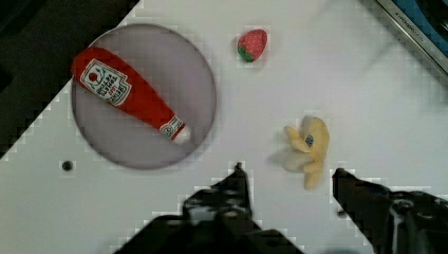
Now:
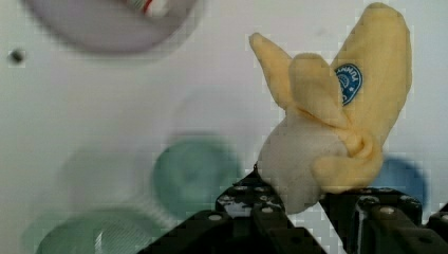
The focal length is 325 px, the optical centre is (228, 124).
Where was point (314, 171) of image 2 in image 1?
moved
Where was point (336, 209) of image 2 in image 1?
on the gripper
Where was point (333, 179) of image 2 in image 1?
moved
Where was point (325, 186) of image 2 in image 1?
moved
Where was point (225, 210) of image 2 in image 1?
on the gripper
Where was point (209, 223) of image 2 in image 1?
on the gripper
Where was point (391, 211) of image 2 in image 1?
on the gripper
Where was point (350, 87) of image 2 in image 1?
moved
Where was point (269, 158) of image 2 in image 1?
moved
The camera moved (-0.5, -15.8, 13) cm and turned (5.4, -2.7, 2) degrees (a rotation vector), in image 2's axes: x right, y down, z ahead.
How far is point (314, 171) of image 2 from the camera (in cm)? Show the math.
In image 1: it moved, so can't triangulate
Estimated depth ≈ 14.3 cm
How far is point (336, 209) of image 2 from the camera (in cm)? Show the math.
In image 1: it moves with the camera, so can't triangulate
Estimated depth ≈ 14.9 cm
